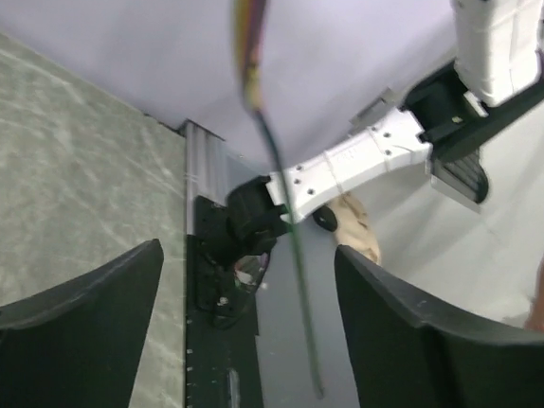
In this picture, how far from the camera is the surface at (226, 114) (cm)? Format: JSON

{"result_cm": 72.6}

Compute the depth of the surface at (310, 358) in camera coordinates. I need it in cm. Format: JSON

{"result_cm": 59.0}

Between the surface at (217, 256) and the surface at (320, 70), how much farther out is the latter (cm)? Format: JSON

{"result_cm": 16.1}

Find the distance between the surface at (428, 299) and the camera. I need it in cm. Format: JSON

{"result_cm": 9.1}

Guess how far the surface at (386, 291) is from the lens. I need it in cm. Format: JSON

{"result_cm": 9.5}

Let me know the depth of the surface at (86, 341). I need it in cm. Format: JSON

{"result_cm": 8.7}

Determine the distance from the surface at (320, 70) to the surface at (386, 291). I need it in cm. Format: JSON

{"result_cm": 65.4}

